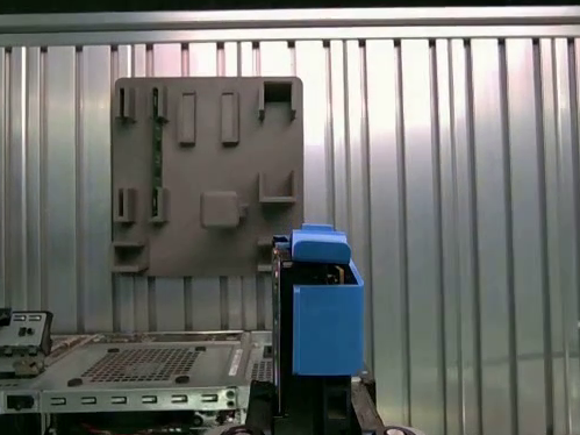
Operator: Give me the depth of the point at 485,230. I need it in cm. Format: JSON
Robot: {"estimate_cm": 51.4}
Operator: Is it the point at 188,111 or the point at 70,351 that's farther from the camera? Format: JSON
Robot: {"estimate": "point at 188,111"}
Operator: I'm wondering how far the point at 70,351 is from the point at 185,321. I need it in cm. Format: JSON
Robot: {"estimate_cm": 12.0}
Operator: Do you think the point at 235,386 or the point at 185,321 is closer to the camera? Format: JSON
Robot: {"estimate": "point at 235,386"}
